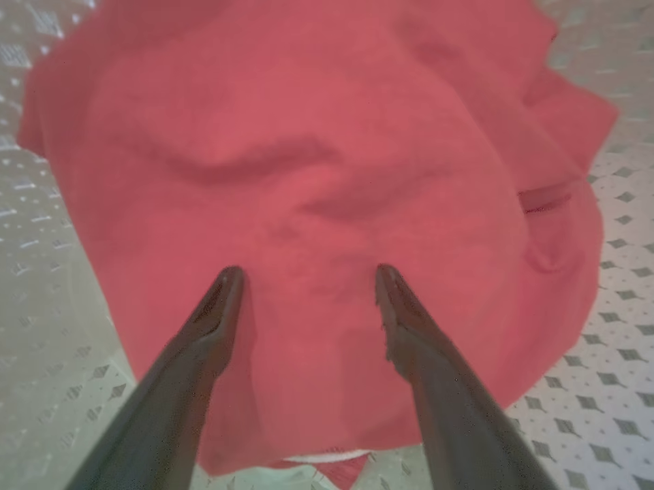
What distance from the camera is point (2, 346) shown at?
11.1 cm

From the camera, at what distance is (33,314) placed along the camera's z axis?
123mm

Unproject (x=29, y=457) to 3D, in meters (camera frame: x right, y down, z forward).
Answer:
(-0.109, 0.079, 0.116)

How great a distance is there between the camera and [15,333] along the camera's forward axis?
0.380 ft

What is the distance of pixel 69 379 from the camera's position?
13.8cm

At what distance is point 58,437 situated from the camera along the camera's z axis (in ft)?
0.421

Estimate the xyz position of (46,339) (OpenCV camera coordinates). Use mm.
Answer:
(-112, 38, 129)

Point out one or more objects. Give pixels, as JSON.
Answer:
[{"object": "clothing", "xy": [323, 137]}]

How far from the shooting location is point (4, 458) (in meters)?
0.108

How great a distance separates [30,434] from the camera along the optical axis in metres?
0.119

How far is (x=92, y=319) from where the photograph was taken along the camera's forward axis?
0.149 metres
